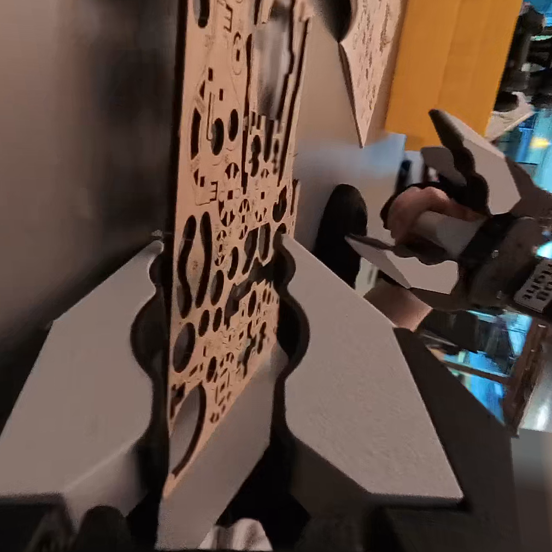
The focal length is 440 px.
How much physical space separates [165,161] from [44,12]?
57mm

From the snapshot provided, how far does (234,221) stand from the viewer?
0.14 meters

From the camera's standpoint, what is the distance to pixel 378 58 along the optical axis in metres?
0.40

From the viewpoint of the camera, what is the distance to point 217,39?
0.11 m

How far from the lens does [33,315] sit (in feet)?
0.34

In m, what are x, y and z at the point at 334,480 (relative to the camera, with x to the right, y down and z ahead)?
(0.008, 0.031, 0.067)

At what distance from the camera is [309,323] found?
9.6 cm

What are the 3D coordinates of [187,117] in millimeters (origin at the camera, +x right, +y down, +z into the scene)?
(-22, -39, 106)

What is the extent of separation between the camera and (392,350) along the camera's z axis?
9.2cm

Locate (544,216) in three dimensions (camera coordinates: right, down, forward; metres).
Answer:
(0.197, -0.044, 0.355)

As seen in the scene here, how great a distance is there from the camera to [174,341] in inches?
4.78

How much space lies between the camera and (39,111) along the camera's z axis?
9.2cm

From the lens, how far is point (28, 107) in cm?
9.0
